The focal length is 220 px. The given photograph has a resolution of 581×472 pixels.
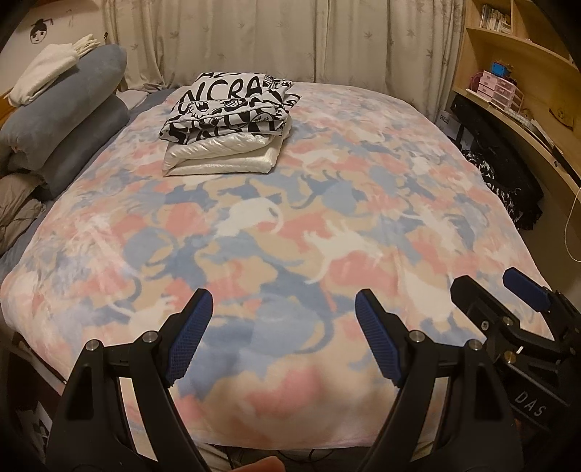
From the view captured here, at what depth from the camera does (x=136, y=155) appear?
62.5cm

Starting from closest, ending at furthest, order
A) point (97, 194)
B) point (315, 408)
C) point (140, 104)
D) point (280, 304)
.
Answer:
point (315, 408) < point (280, 304) < point (97, 194) < point (140, 104)

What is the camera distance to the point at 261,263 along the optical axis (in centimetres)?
36.2

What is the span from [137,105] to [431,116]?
2.051 meters

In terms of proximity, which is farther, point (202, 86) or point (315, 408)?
point (202, 86)

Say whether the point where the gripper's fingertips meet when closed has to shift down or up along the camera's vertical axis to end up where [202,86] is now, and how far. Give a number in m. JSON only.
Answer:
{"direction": "up", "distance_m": 0.477}

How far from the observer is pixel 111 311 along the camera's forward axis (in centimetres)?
28.6

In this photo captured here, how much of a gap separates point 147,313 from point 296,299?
240 millimetres

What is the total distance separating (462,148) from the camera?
1.080 metres

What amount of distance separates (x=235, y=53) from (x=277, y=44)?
0.947 ft

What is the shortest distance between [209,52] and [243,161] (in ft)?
4.231

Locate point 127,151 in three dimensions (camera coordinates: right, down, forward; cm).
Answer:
(-59.9, -30.4, 64.6)

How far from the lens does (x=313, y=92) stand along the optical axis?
1.077 m

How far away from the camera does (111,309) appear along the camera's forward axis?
28.8cm

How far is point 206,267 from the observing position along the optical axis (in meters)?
0.353

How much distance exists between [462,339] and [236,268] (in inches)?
16.18

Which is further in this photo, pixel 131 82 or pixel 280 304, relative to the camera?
pixel 131 82

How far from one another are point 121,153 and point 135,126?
268 mm

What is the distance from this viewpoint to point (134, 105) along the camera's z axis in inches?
40.53

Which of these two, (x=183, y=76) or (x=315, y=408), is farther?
(x=183, y=76)

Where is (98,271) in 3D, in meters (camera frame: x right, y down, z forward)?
(-0.388, 0.078, 0.335)

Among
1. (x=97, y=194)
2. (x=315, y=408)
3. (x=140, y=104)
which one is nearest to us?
(x=315, y=408)

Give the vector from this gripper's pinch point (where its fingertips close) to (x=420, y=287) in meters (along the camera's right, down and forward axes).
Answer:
(0.236, 0.062, 0.212)

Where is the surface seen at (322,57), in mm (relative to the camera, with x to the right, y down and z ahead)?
(237, -1183, 1166)

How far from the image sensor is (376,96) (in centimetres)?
114.1

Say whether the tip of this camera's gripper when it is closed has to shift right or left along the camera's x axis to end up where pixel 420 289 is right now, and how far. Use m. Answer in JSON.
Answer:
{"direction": "right", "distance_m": 0.234}

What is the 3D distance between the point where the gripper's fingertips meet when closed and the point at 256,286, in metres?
0.212
